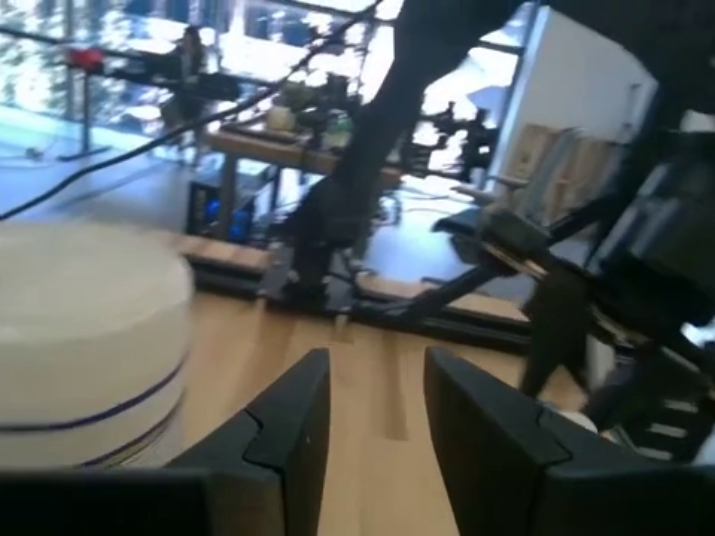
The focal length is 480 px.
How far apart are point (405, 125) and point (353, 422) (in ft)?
1.009

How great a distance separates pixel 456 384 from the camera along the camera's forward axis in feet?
0.280

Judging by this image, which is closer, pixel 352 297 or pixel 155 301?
pixel 155 301

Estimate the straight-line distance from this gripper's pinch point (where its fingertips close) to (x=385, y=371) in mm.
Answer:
453

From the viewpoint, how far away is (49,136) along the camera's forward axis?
4.202 metres

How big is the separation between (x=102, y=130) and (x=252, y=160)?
318.9cm

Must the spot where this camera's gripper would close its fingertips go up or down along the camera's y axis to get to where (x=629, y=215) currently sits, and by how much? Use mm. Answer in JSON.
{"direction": "up", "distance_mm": 50}

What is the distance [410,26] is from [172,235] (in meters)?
0.544

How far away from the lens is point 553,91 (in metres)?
3.612

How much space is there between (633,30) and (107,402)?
13.53 inches

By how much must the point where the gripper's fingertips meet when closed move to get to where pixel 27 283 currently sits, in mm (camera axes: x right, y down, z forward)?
(-118, -15, 48)

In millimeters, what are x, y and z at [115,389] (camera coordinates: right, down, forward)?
(-82, 41, 159)

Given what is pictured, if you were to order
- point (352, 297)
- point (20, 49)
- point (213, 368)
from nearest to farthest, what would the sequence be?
point (213, 368) → point (352, 297) → point (20, 49)

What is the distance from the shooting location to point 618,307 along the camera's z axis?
261 millimetres

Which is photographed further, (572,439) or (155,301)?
(155,301)

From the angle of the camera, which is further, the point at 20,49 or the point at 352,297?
the point at 20,49

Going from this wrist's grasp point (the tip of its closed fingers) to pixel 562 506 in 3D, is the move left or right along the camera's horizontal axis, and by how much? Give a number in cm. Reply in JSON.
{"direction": "right", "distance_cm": 1.8}

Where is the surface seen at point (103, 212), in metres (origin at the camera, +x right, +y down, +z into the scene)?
(-1.685, -0.371, 3.121)

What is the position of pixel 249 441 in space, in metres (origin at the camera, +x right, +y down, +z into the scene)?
(-0.014, 0.023, 0.062)

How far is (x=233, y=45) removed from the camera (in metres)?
4.112

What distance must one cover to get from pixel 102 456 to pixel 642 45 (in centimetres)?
35.2

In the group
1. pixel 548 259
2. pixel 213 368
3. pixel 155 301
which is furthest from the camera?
pixel 213 368

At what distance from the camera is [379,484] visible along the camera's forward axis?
392 millimetres

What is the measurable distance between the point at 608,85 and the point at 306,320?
378.4cm

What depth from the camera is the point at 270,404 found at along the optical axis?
0.073 m

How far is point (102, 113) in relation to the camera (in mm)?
4222

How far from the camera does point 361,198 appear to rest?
0.566 metres
